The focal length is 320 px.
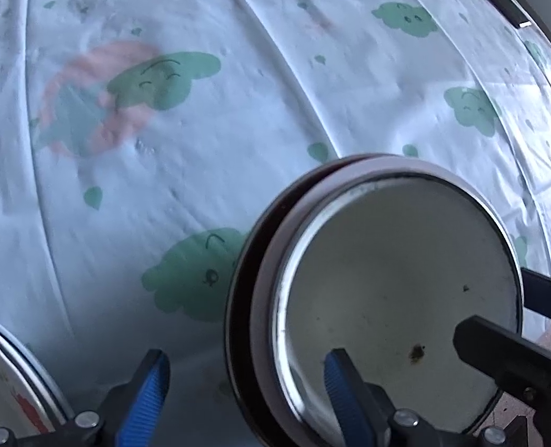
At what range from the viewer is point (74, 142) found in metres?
0.159

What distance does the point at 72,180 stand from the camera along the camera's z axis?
15.4cm

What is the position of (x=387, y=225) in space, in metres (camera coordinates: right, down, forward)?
(0.048, 0.000, 0.131)

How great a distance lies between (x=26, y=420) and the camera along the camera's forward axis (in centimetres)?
9.8

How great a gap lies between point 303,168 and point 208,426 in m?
0.146

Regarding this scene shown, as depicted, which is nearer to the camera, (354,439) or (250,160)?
(354,439)

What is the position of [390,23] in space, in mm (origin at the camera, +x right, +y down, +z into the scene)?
(97, -168, 218)

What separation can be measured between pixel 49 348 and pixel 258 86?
191mm

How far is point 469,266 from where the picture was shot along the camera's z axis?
0.122m

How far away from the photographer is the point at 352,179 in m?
0.103

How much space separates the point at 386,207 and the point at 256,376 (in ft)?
0.268

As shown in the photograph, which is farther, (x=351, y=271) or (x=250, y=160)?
(x=250, y=160)

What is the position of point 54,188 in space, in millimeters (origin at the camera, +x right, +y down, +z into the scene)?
(-123, -25, 151)

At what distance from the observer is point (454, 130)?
20.2 centimetres

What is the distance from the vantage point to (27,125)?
0.156 m

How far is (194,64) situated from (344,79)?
0.310 feet

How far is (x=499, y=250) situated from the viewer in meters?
0.110

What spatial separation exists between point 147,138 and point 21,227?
90mm

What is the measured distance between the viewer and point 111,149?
161 millimetres

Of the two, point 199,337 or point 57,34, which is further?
point 57,34

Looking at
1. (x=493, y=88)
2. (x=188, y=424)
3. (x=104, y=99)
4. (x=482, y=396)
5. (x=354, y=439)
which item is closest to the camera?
(x=354, y=439)

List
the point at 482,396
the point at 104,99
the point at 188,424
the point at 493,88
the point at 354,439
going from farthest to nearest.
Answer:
the point at 493,88, the point at 104,99, the point at 188,424, the point at 482,396, the point at 354,439

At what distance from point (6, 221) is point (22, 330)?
0.217 feet
